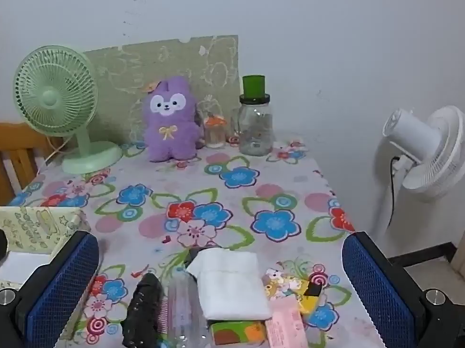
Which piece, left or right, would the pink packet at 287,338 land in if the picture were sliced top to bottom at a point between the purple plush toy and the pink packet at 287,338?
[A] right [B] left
[A] right

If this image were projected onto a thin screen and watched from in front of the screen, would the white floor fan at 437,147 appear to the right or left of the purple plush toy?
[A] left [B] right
[B] right

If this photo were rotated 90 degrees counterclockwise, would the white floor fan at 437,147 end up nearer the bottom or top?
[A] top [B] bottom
[A] top

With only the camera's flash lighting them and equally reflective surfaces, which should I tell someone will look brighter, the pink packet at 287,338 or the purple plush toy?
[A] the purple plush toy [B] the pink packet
[B] the pink packet

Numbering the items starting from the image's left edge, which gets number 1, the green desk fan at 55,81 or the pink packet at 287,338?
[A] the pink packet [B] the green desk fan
[B] the green desk fan

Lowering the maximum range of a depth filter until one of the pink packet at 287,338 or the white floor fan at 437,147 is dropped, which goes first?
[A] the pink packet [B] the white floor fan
[B] the white floor fan

